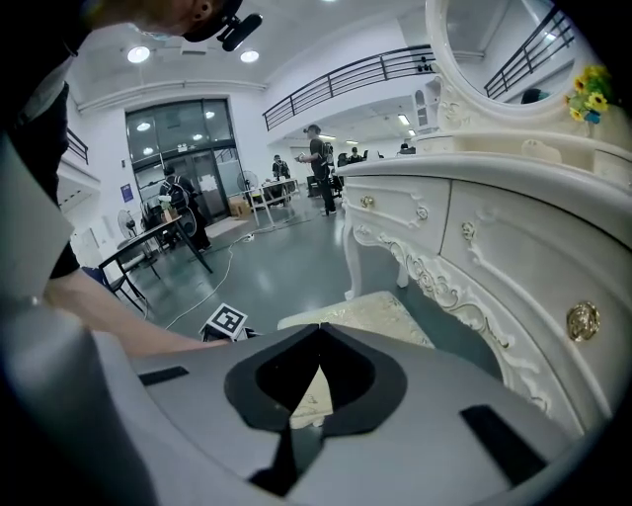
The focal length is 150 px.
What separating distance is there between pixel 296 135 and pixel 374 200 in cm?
566.7

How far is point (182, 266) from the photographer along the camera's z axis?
180.5 centimetres

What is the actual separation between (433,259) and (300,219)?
264.4cm

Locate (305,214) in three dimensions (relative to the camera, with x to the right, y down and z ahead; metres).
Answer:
(-0.304, -0.721, 2.985)

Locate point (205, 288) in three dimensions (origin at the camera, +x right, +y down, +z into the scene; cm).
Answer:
(-116.8, 38.6, 127.9)

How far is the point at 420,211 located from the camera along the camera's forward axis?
224 mm

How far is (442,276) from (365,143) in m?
5.856

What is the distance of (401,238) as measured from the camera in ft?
0.975

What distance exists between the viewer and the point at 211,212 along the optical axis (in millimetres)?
4155

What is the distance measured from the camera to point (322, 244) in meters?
1.724

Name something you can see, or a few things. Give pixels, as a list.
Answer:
- stool (360, 315)

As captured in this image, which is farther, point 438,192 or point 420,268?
point 420,268

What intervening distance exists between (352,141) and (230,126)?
4.276 metres

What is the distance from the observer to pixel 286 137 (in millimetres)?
4457

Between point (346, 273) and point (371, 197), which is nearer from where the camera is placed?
point (371, 197)

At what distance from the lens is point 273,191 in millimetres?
2986

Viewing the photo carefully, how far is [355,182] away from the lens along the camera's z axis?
0.400 meters

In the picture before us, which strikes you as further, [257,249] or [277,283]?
[257,249]
